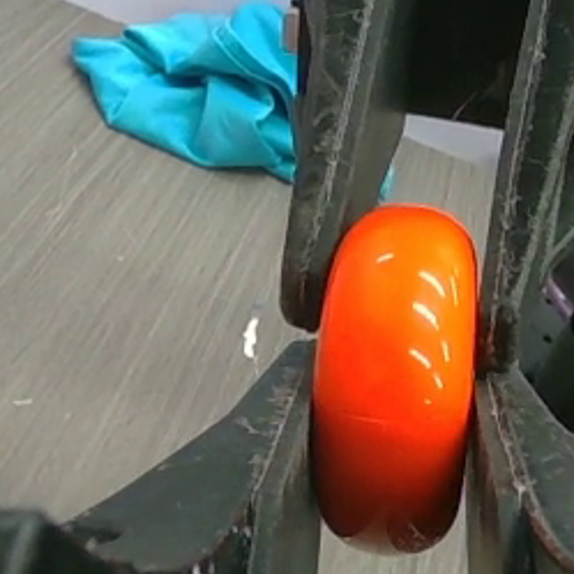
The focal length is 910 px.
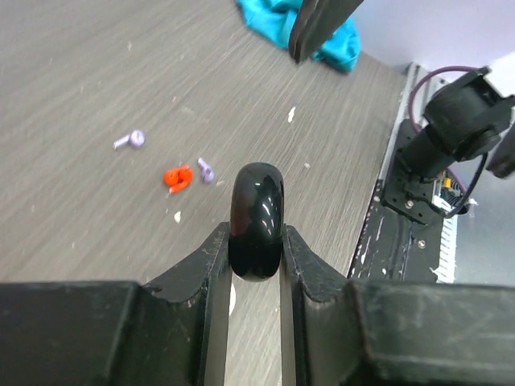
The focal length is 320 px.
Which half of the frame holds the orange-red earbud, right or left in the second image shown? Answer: left
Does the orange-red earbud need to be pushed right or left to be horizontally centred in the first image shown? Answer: left
